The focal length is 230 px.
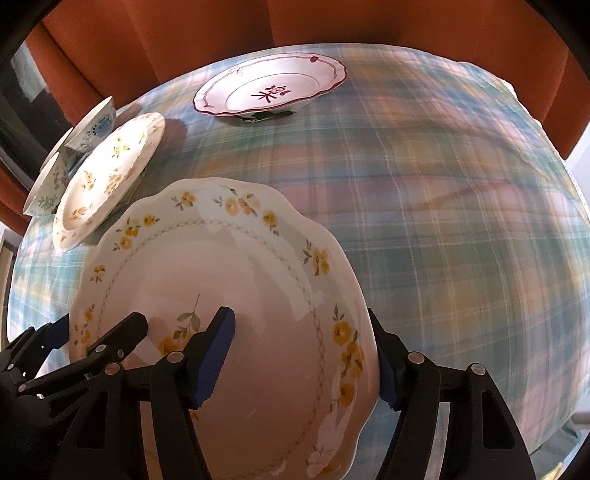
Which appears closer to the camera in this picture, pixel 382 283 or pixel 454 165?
pixel 382 283

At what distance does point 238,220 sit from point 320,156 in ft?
0.303

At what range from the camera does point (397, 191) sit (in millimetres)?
155

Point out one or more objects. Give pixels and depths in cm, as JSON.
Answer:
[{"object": "blue-green checked cloth", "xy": [443, 221], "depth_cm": 13.9}]

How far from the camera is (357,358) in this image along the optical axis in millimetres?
80

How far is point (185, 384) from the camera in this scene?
6.0 cm

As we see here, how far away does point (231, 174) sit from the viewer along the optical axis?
0.184m

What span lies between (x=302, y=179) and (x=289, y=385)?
5.48 inches

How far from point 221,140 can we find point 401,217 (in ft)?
0.600

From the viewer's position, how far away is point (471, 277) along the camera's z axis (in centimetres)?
12.0

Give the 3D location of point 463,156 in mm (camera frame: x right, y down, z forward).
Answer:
(156, -80, 160)

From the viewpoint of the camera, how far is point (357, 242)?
14.2 cm

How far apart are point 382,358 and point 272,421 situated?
7.1 cm

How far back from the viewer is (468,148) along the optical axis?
0.163m

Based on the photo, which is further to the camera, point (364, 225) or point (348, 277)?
point (364, 225)

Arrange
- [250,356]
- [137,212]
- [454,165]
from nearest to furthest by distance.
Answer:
1. [250,356]
2. [137,212]
3. [454,165]

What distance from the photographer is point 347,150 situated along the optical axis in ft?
0.589

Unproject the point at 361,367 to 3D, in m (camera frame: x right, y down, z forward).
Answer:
(0.026, 0.050, 0.077)
